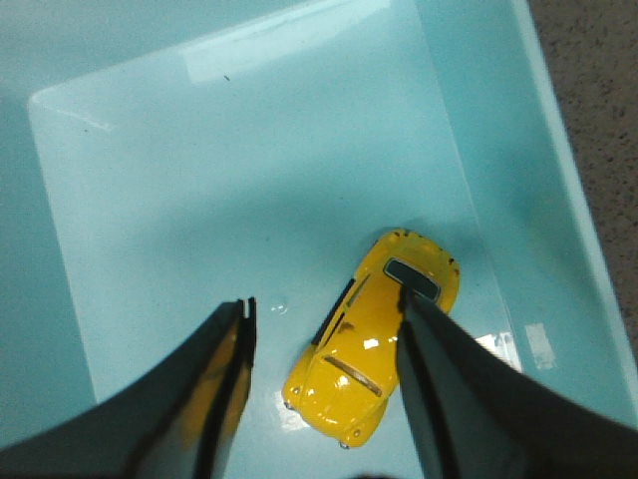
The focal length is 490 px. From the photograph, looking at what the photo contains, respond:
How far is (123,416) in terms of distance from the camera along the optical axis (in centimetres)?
6.9

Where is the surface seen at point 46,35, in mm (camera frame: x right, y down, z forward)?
(-129, -86, 232)

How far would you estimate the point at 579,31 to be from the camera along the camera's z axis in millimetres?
250

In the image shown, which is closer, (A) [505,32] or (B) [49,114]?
(A) [505,32]

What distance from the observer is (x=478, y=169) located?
0.769 ft

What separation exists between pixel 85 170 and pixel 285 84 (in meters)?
0.121

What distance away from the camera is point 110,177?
0.271 m

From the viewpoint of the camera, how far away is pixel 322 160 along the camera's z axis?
0.847ft

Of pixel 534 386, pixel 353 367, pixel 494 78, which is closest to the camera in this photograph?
pixel 534 386

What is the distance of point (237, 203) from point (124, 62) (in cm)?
10.2

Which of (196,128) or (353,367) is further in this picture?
(196,128)

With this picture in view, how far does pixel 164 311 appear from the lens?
264 millimetres

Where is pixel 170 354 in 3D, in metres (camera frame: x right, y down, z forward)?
(-0.027, 0.025, 0.090)

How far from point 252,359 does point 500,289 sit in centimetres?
16.2

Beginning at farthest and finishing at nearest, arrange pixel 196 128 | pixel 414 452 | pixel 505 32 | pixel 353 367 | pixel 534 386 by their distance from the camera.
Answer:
pixel 196 128, pixel 414 452, pixel 353 367, pixel 505 32, pixel 534 386

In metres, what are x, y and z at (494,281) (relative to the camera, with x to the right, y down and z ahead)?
(0.087, 0.032, 0.245)

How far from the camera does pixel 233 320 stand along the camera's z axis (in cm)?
10.6

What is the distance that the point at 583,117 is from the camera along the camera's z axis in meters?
0.247

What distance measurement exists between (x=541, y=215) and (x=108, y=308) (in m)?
0.220

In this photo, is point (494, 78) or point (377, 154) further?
point (377, 154)

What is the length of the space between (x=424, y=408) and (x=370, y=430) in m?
0.142

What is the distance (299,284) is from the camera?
256mm
